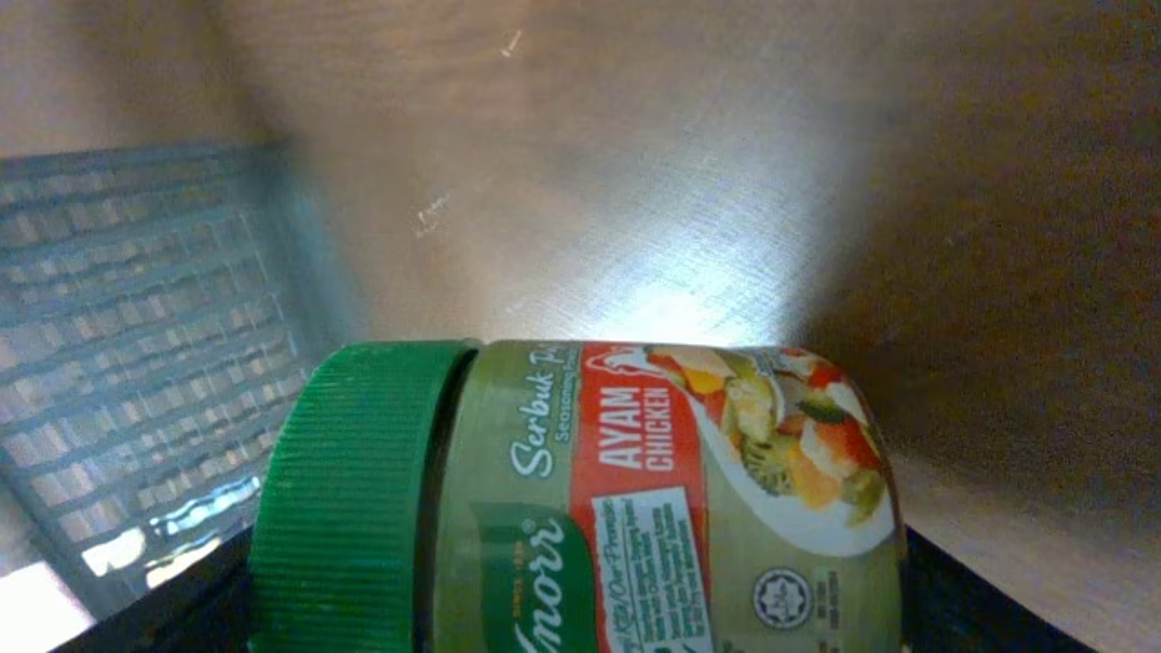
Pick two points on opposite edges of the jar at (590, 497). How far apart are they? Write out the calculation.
True size: about 7.6 cm
Edges: (262, 497), (895, 497)
Apparent size = 895 - 262 = 633 px
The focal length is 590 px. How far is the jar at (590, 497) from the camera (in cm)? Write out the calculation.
Depth = focal length * true size / apparent size = 590 * 7.6 / 633 = 7.1 cm
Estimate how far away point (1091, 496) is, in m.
0.08
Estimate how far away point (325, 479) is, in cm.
7.1
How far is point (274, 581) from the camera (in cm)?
6.9
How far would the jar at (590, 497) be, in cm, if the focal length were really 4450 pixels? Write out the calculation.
Depth = focal length * true size / apparent size = 4450 * 7.6 / 633 = 53.4 cm
